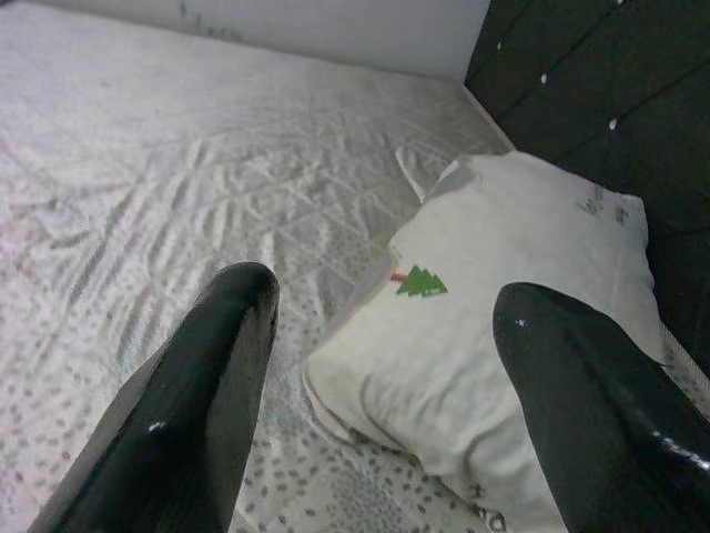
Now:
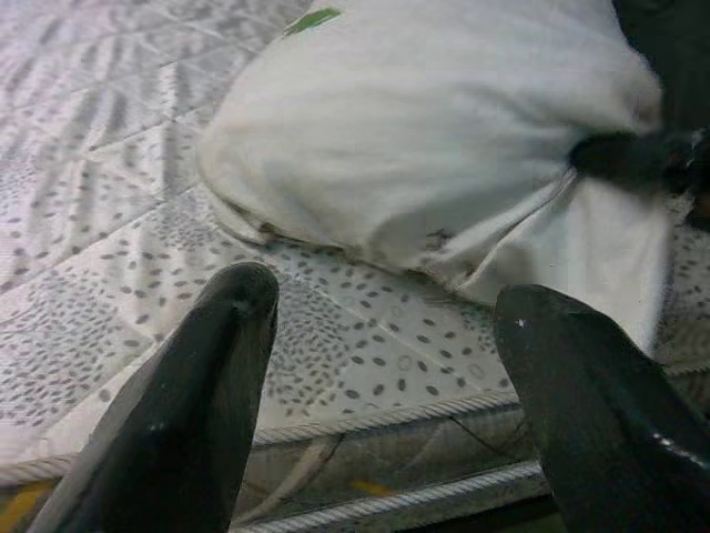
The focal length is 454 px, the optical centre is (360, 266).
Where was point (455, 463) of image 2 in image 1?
out of view
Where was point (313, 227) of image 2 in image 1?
[387, 441]
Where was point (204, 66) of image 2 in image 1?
[296, 235]
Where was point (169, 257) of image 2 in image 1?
[270, 445]
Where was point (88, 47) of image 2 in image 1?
[207, 211]
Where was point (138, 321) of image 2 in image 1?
[246, 509]
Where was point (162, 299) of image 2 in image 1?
[264, 489]
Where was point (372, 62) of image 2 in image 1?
[451, 332]
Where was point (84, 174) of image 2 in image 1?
hidden
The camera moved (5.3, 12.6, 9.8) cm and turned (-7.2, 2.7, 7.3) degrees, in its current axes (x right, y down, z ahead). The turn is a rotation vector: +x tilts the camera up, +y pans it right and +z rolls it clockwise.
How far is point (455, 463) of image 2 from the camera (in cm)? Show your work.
In image 1: out of view, so can't triangulate
Estimated depth: about 28.5 cm
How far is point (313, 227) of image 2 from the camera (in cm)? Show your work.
In image 1: (387, 441)
Lens distortion: small
With the camera's turn undone = (387, 441) rotated by (7.2, -2.7, -7.3) degrees = (383, 375)
Shift in y = 375 - 227 = 148 px
Pixels from centre = 375 - 266 = 109 px
Depth = (focal length * move down - pixels from centre * move ahead) / shift = (454 * 12.6 - 109 * 9.8) / 148 = (5720.4 - 1068.2) / 148 = 4652.2 / 148 = 31.4 cm
